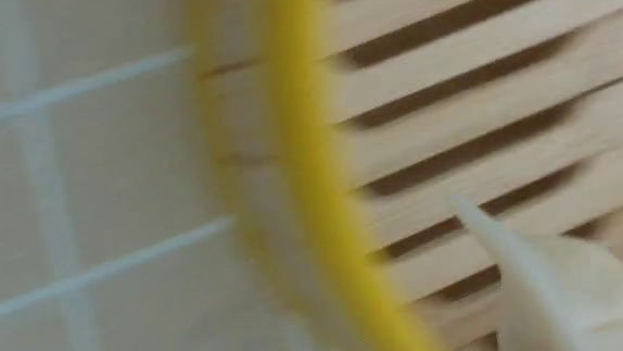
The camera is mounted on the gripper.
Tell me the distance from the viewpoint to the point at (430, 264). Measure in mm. 206 mm
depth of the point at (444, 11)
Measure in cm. 21.0 cm
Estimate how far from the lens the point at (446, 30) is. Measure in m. 0.209 m
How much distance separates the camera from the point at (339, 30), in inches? 7.7 in
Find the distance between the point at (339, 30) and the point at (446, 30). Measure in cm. 2.6 cm
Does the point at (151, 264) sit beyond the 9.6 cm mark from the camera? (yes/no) yes
